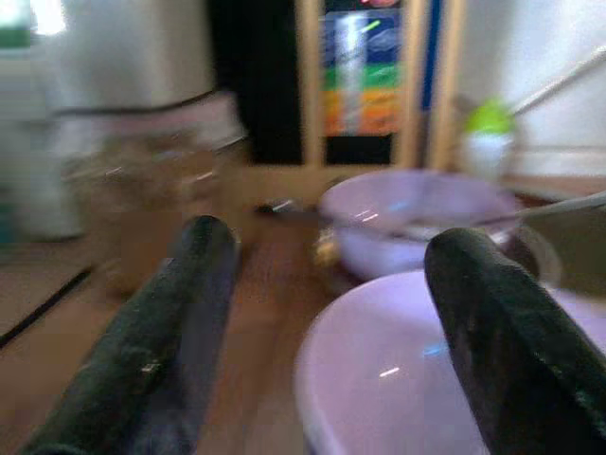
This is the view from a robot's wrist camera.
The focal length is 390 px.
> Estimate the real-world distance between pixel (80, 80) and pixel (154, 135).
51 millimeters
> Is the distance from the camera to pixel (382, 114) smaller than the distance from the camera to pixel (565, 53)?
yep
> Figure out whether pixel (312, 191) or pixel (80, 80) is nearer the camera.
pixel (80, 80)
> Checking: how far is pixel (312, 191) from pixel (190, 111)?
164 millimeters
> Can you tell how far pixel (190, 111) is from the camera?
258 millimeters
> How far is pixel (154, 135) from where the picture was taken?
248 millimeters
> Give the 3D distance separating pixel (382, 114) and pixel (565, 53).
272 millimeters
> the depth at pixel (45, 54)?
229 millimeters
